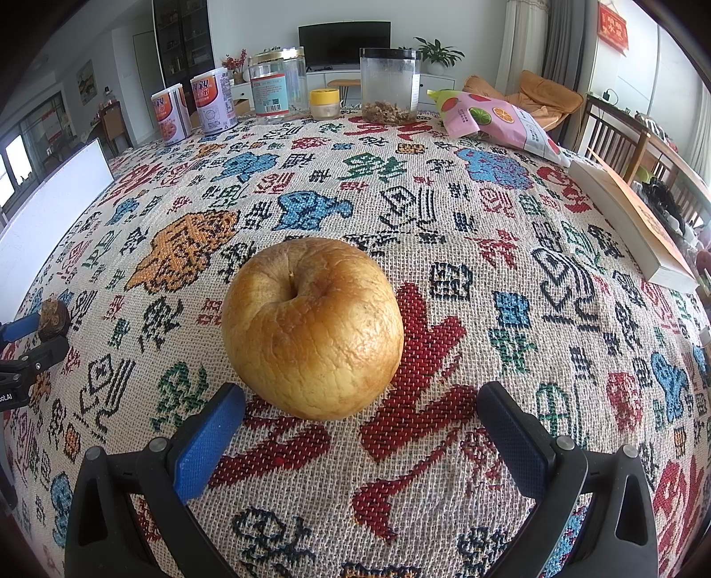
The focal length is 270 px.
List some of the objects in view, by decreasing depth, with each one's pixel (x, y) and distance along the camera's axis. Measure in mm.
small jar yellow lid: [327, 96]; 310 mm
pink fruit snack bag: [462, 114]; 257 mm
yellow wrinkled apple: [313, 327]; 72 mm

